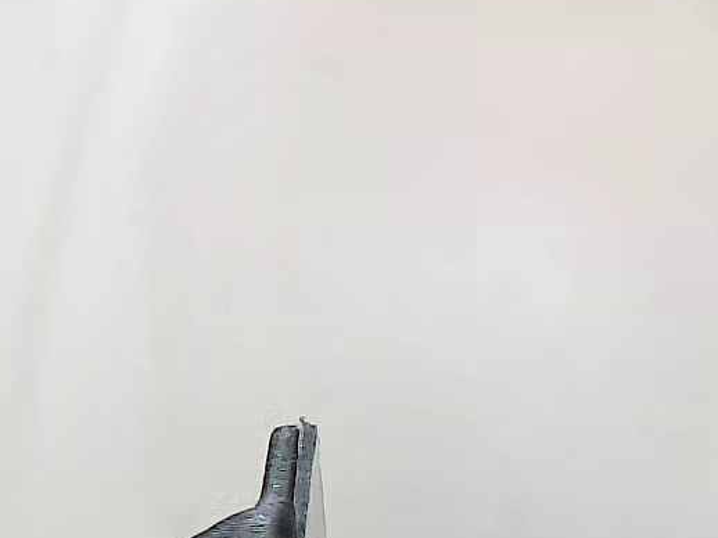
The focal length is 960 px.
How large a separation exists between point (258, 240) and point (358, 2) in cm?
9.3

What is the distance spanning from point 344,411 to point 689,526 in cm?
10.6

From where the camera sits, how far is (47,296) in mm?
283

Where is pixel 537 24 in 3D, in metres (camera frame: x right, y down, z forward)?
(0.060, -0.084, 0.314)

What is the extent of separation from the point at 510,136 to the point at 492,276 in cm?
4.8

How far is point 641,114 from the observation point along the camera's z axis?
0.992 feet

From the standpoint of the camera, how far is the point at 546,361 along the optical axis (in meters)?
0.274

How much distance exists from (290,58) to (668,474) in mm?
179

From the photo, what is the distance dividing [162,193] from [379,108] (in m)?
0.074

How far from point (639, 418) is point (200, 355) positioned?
13.0 cm

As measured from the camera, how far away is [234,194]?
0.965 feet

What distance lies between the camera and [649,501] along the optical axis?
0.257 meters

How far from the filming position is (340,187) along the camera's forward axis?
0.966 feet

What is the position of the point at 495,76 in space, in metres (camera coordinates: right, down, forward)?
(0.044, -0.063, 0.307)

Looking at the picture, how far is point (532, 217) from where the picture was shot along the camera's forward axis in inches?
11.42

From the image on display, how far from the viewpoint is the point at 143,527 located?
0.259 meters

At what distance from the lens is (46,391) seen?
0.897 ft

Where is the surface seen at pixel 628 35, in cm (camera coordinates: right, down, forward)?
(9.3, -8.2, 31.3)
